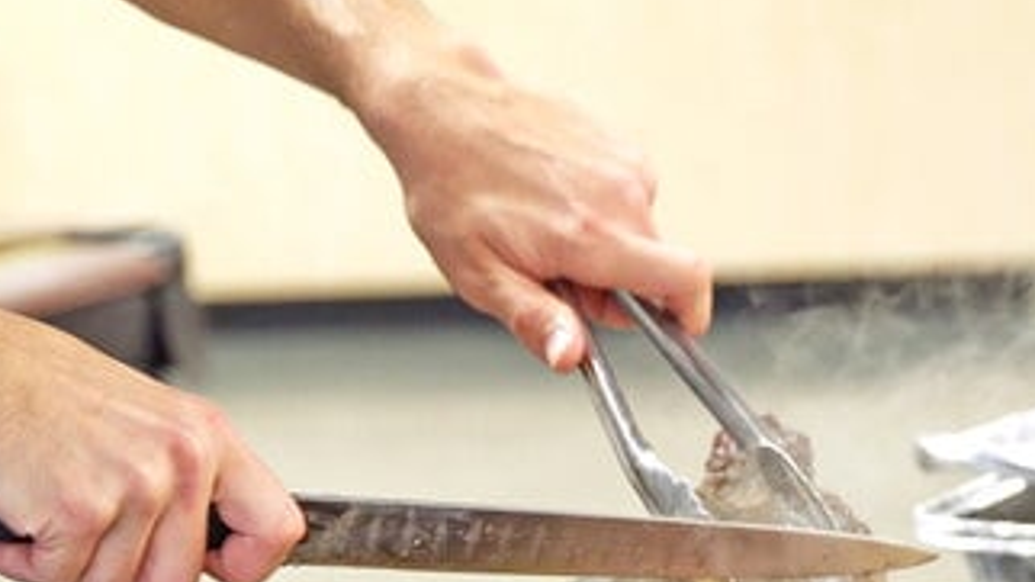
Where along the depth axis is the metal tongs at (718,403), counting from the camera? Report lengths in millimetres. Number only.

2433

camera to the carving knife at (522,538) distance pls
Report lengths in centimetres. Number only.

220.5

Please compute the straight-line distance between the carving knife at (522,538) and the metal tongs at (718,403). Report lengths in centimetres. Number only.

25.4

